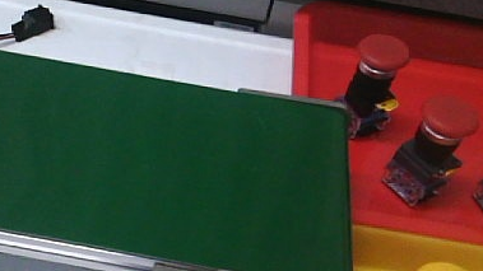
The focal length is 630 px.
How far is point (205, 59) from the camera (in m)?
0.56
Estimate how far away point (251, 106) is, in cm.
42.4
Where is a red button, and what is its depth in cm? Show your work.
Position in the image: (384, 52)
Opposite edges: (358, 53), (408, 53)
Apparent span = 408 − 358 = 50 px
Physical span ≈ 3.5 cm
Depth = focal length × physical span / apparent span = 630 × 3.5 / 50 = 44.1 cm
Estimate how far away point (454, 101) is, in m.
0.43
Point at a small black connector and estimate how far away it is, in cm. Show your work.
Position in the image: (36, 20)
Opposite edges: (11, 31), (51, 14)
Apparent span = √((51 − 11)² + (31 − 14)²) = 43 px
Physical span ≈ 3.9 cm
Depth = focal length × physical span / apparent span = 630 × 3.9 / 43 = 57.1 cm
